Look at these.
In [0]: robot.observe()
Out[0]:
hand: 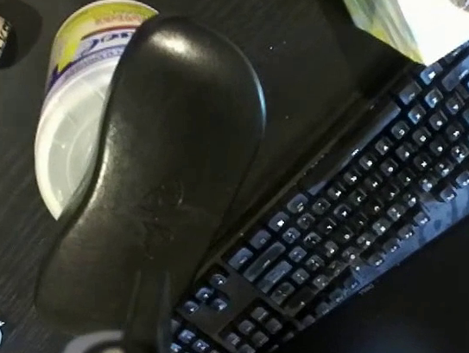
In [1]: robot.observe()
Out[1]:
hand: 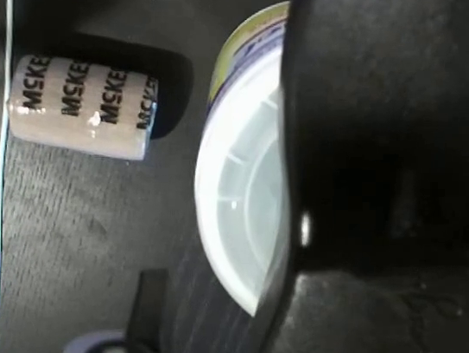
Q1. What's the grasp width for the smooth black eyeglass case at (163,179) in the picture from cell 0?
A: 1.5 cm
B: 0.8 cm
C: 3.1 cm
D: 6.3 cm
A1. D

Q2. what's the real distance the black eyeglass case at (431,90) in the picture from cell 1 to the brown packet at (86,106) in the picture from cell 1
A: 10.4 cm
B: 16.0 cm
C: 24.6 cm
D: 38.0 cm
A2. C

